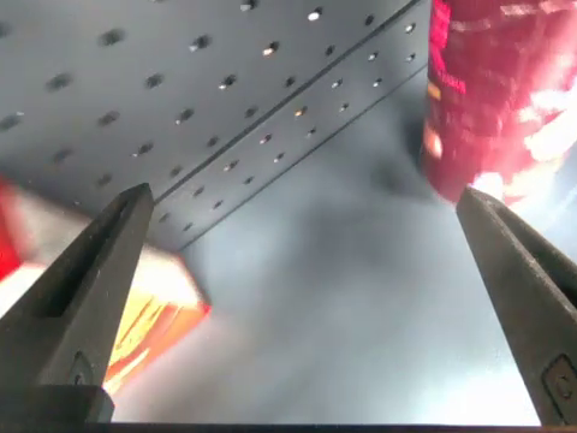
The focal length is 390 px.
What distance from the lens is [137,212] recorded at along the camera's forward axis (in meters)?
0.111

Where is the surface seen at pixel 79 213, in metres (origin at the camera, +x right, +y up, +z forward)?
(-0.100, 0.002, 0.184)

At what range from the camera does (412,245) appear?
0.715 ft

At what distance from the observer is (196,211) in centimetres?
23.7

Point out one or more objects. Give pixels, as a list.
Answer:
- can (515, 98)

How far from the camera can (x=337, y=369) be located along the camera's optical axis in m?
0.210

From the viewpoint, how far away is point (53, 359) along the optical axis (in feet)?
0.221

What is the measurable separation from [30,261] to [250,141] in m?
0.123

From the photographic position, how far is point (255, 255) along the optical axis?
9.59 inches

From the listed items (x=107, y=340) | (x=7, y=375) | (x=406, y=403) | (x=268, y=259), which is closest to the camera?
(x=7, y=375)

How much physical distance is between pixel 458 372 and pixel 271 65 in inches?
6.79

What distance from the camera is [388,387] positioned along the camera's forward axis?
200 mm

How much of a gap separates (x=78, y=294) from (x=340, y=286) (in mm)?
162

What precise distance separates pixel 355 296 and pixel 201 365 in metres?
0.100

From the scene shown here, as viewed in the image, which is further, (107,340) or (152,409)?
(152,409)

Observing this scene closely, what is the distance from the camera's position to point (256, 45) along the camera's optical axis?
17.0 cm

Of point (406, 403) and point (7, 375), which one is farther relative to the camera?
point (406, 403)

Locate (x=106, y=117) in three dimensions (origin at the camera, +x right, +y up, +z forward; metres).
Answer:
(-0.075, 0.041, 0.159)
